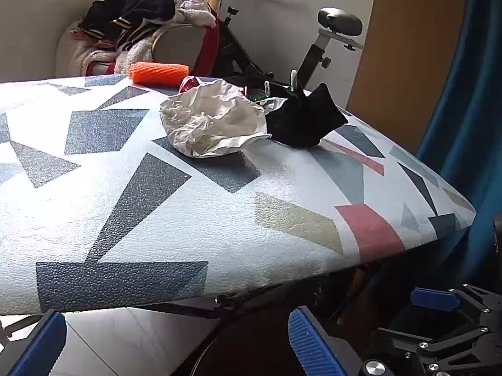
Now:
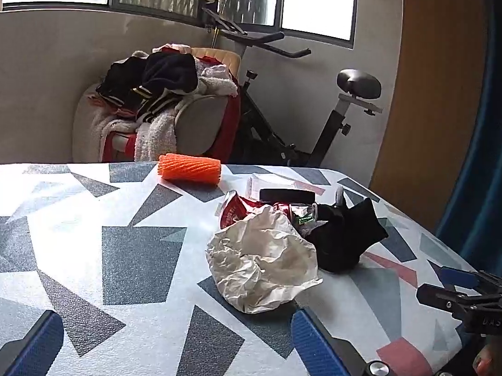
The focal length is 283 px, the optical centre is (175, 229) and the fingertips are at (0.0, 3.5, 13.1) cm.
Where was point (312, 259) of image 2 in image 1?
[260, 117]
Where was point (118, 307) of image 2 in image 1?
[77, 155]
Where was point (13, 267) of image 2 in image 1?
out of view
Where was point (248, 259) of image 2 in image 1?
[198, 116]
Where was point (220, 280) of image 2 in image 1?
[171, 132]
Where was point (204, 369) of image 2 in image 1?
[147, 194]
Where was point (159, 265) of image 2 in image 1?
[119, 130]
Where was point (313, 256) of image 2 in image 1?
[261, 115]
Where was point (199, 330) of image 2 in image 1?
[148, 168]
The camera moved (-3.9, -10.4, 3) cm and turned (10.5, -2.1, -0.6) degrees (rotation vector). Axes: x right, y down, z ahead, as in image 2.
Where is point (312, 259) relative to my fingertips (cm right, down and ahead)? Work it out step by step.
Match in image 1: (260, 117)
Lens distortion: too large to triangulate
Depth by eye ~ 28.3 cm
Right of the camera ~ 15.0 cm
Down from the camera ~ 3.2 cm
From the fingertips = (right, down, depth) - fingertips = (15.0, 3.2, 28.3) - (0.0, 3.5, 13.1) = (15.0, -0.3, 15.2) cm
Between the fingers? no
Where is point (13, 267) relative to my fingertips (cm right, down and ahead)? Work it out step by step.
Match in image 1: out of view, so can't triangulate
Depth by eye ~ 29.7 cm
Right of the camera ~ -19.4 cm
Down from the camera ~ 4.5 cm
From the fingertips = (right, down, depth) - fingertips = (-19.4, 4.5, 29.7) - (0.0, 3.5, 13.1) = (-19.4, 1.0, 16.6) cm
Between the fingers? no
